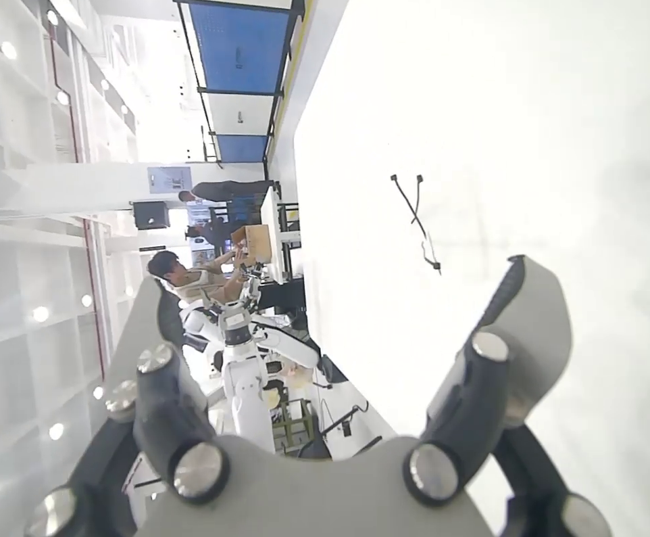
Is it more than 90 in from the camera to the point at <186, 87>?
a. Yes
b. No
a. Yes

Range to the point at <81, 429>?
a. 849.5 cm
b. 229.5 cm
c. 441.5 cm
c. 441.5 cm

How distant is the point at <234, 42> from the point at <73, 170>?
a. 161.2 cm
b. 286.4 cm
b. 286.4 cm

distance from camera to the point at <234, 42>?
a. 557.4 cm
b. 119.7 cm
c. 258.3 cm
c. 258.3 cm

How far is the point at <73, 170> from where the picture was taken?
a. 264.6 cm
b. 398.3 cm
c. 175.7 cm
b. 398.3 cm

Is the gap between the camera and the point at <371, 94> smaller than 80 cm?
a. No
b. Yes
b. Yes

